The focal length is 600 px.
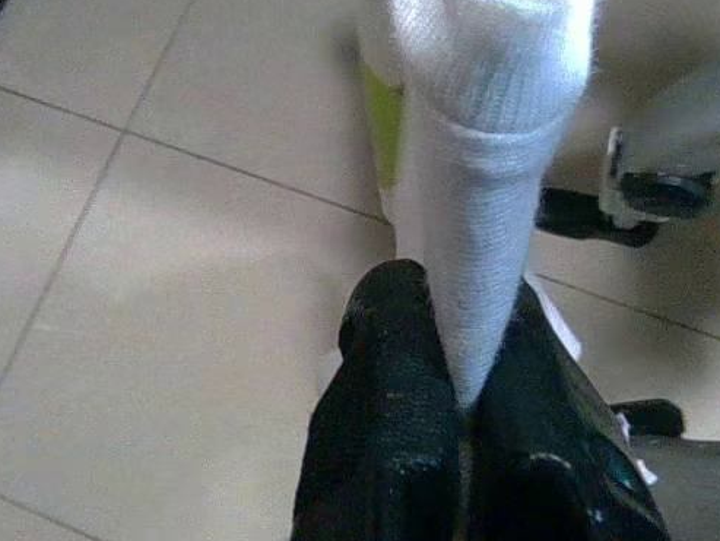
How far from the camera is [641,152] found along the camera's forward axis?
0.52 metres

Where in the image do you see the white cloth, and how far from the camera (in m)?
(485, 234), 0.057 m

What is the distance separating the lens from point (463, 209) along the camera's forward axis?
0.06 m

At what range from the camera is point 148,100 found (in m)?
0.92

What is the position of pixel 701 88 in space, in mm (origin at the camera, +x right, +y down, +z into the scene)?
(263, -140, 437)

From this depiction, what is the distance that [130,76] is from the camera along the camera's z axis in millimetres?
926

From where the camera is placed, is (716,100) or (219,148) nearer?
(716,100)

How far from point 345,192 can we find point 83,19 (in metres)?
0.51

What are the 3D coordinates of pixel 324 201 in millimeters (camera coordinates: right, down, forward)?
(-51, -100, 864)

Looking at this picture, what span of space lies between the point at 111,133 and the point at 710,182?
80.5cm

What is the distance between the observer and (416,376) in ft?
0.21

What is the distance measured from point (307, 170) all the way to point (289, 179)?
0.094ft

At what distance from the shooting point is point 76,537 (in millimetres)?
803

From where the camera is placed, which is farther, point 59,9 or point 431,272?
point 59,9

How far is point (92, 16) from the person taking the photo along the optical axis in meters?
0.95

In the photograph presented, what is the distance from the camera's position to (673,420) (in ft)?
1.75

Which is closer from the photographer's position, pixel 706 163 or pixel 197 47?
pixel 706 163
